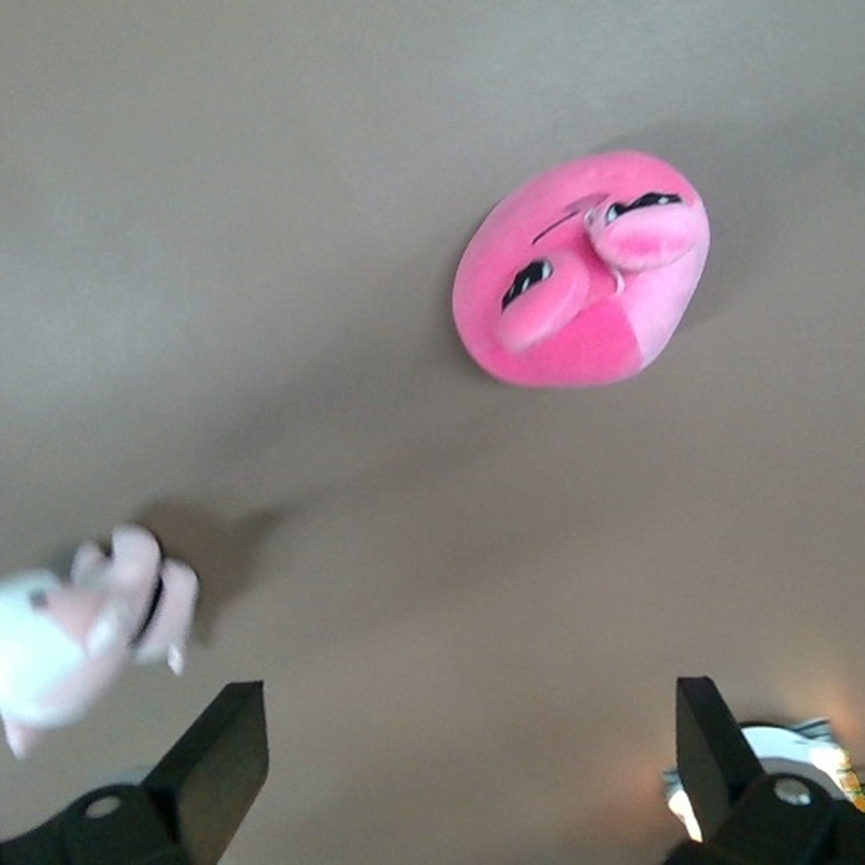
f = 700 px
**Question:** Which way should the end effector shift to line up with the pink toy, left or right? Answer in JSON.
**Answer:** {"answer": "right"}

**Question:** Which direction, up or down in its own view, must the hand go to point right at the pink toy? Answer in JSON.
**Answer:** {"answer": "up"}

**Question:** How far must the jaws travel forward to reach the level of the pink toy? Report lengths in inches. Answer in JSON.
**Answer:** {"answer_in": 9.2}

